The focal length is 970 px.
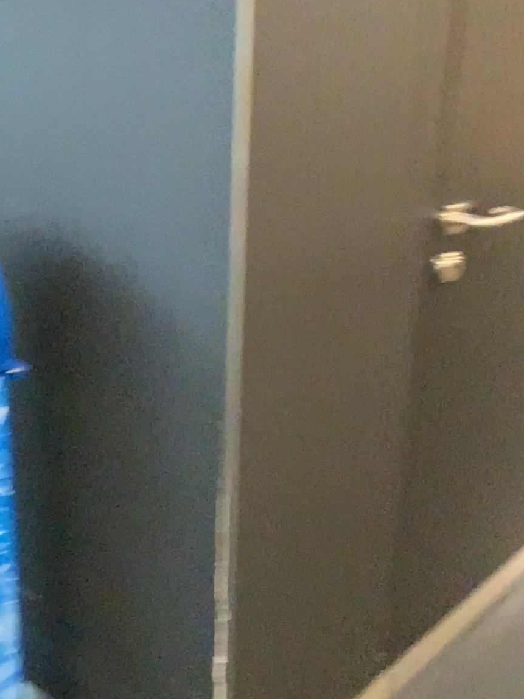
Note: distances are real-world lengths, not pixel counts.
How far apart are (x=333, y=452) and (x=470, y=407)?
486mm

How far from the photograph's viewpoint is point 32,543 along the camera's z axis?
1763mm

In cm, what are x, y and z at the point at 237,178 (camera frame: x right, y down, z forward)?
(-3, -22, 123)

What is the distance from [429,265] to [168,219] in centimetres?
54

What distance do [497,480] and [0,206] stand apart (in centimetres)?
123

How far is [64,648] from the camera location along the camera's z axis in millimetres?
1776

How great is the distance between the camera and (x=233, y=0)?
1178 mm

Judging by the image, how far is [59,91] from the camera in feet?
4.65

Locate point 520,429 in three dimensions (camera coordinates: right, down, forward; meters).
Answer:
(0.58, 0.18, 2.19)

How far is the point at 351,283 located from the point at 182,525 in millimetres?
454

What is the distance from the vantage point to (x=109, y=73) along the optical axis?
4.41 ft

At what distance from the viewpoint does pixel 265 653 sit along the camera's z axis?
1570 millimetres

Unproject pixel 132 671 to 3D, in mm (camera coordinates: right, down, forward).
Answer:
(-225, 561, 1659)

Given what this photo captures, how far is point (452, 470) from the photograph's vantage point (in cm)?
197

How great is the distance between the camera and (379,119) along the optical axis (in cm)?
145

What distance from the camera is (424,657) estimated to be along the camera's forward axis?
2109 millimetres

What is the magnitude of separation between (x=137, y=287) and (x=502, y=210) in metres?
0.78
